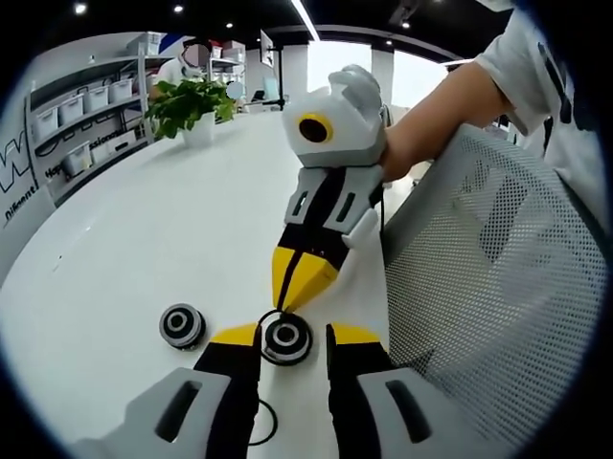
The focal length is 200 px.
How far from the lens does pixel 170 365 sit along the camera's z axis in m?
0.12

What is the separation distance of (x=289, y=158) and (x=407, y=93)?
5477mm

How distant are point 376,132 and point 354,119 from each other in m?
0.02

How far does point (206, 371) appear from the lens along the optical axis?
5.9 cm

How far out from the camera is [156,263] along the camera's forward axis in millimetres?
209

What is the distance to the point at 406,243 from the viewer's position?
0.775 ft

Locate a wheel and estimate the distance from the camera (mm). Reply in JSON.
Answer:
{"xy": [287, 339], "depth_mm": 135}

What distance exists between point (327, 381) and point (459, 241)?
178 millimetres

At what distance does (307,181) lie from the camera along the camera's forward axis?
18.2cm

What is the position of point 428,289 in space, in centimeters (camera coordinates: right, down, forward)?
(13.3, 6.0, 17.9)

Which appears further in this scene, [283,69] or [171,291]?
[283,69]

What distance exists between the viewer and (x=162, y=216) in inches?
11.45

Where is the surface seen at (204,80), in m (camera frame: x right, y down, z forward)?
(-0.388, -0.601, 0.564)

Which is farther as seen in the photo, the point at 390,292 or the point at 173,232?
the point at 173,232

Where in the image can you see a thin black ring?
[269,314]

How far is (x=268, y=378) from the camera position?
125 mm

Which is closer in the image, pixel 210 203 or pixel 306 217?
pixel 306 217

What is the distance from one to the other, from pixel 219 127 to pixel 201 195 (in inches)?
35.59

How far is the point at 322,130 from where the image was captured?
0.14 metres
